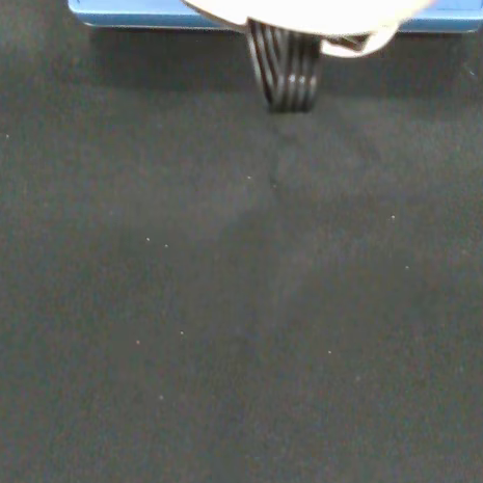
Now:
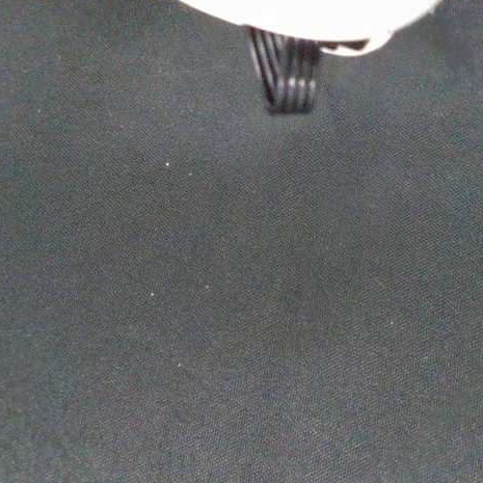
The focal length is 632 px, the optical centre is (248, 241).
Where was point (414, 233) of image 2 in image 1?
[343, 282]
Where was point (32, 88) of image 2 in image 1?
[40, 188]
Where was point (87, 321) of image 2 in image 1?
[85, 367]
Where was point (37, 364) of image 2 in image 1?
[45, 404]
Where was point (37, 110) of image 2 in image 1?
[44, 204]
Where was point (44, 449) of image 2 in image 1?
[50, 474]
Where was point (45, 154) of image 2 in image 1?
[50, 237]
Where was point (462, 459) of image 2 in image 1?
[392, 461]
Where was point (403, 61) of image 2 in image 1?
[326, 154]
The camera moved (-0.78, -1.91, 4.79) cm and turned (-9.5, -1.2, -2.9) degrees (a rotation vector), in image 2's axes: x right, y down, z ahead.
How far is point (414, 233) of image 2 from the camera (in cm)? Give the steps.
Match in image 1: (343, 282)
Lens distortion: small
With the camera's turn undone = (343, 282) rotated by (9.5, 1.2, 2.9) degrees = (357, 182)
Shift in x = 357 - 414 = -57 px
Pixels from centre = 357 - 248 = 109 px
Depth = (focal length · move right - pixels from centre · move ahead) / shift = (632 · (-0.78) - 109 · 4.79) / (-57) = (-492.96 - 522.11) / (-57) = -1015.07 / (-57) = 17.8 cm
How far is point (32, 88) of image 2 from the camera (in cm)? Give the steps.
Match in image 1: (40, 188)
Lens distortion: small
With the camera's turn undone = (40, 188) rotated by (9.5, 1.2, 2.9) degrees = (54, 70)
Shift in x = 54 - 32 = 22 px
Pixels from centre = 54 - 248 = -194 px
Depth = (focal length · move right - pixels from centre · move ahead) / shift = (632 · (-0.78) - (-194) · 4.79) / 22 = (-492.96 - (-929.26)) / 22 = 436.3 / 22 = 19.8 cm
